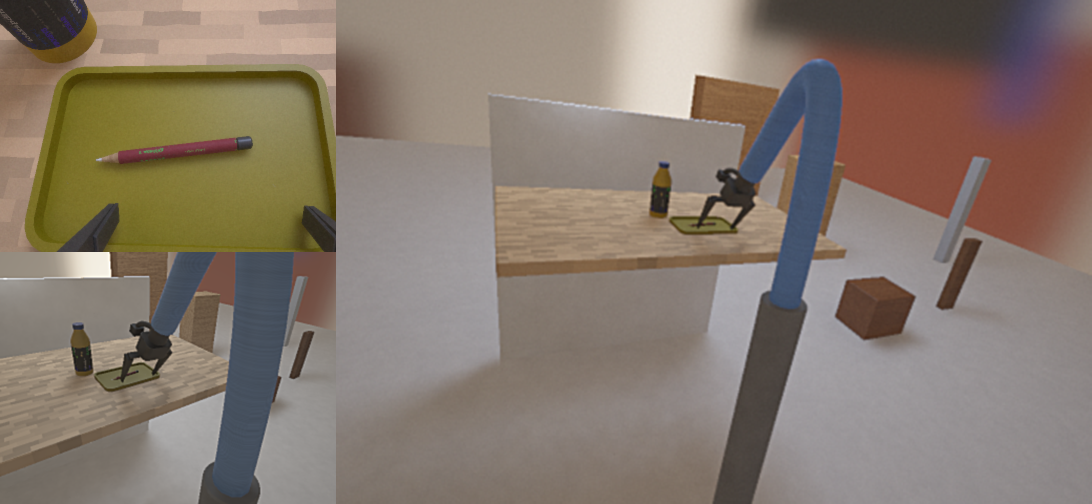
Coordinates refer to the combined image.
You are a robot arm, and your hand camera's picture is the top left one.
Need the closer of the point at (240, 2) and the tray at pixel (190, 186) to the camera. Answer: The tray at pixel (190, 186).
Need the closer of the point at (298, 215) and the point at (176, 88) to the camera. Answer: The point at (298, 215).
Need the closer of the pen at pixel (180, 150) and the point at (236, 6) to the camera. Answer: The pen at pixel (180, 150).
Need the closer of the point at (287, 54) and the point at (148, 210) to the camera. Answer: The point at (148, 210).
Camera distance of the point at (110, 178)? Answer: About 14.2 centimetres.
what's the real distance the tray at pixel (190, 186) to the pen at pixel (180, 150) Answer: About 2.2 centimetres.
